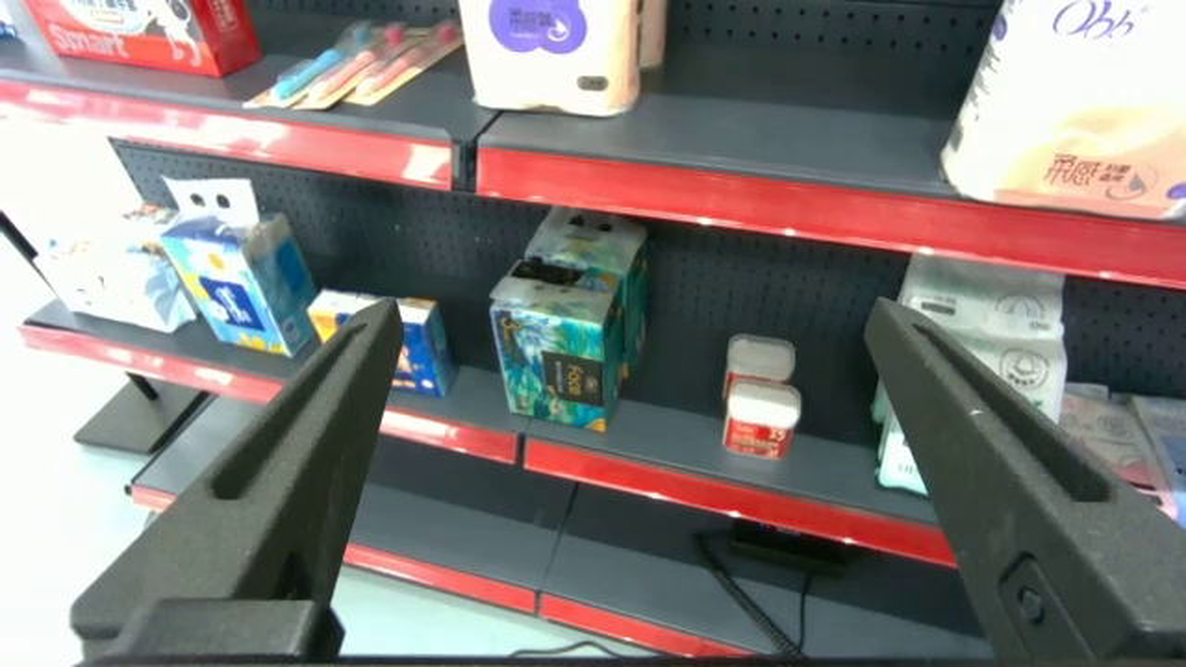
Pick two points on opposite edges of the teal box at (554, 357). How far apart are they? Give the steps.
Actual span ~ 19.2 cm
Endpoints: (551, 418), (560, 267)
Span in pixels = sqrt((560 - 551)**2 + (418 - 267)**2) = 151 px
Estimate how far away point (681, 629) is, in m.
0.911
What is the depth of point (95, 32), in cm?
63.6
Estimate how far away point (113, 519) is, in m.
1.165
